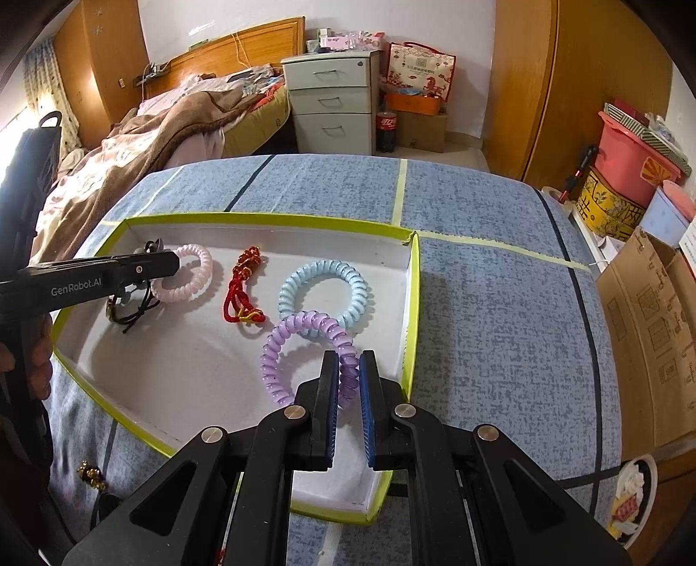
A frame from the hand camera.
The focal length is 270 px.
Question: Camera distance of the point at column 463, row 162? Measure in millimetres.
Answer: 1242 mm.

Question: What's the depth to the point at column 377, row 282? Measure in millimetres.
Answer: 167 mm.

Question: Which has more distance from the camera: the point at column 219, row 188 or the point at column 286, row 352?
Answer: The point at column 219, row 188.

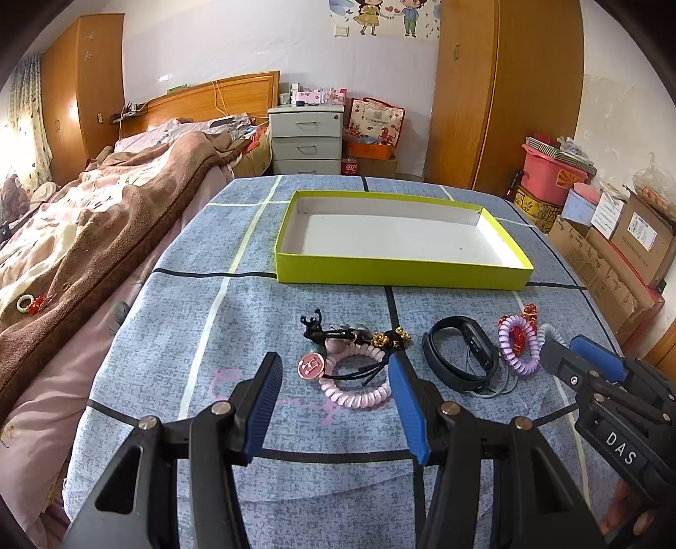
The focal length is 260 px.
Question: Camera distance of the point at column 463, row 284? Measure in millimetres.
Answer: 240 mm.

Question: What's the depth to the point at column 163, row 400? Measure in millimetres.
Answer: 147 mm.

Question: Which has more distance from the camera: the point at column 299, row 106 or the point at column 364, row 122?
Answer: The point at column 364, row 122.

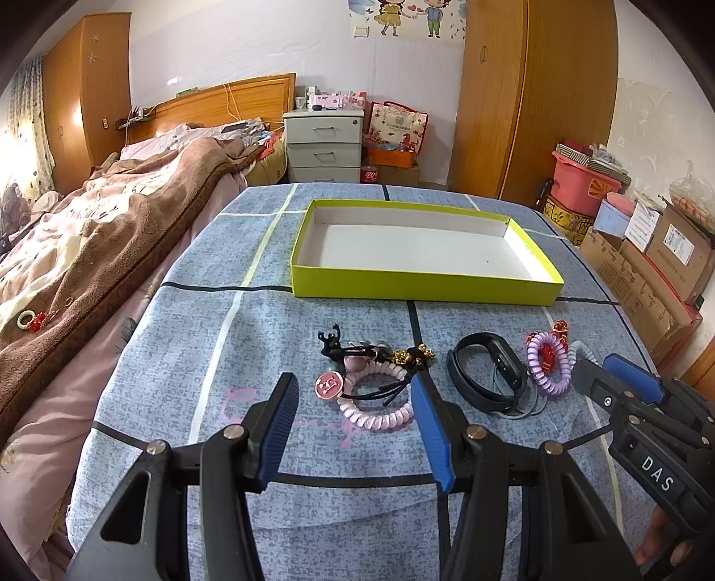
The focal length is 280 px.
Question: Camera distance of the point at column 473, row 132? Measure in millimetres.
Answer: 1160 mm.

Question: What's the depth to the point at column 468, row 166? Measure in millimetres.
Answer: 1296 mm.

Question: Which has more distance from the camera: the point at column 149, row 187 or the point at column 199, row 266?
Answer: The point at column 149, row 187.

